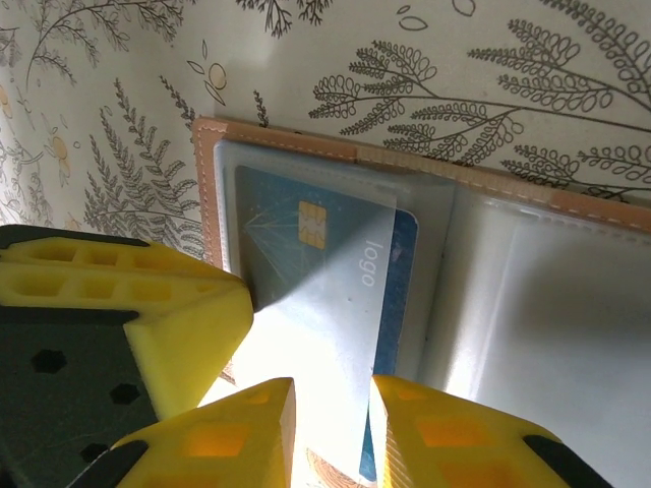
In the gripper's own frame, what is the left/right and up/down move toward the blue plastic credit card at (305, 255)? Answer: 7 millimeters left, 26 millimeters up.
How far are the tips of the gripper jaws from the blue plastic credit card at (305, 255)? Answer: 34 millimeters.
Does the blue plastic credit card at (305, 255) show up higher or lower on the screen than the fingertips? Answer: Higher.
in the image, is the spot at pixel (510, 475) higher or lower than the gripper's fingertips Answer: Lower.
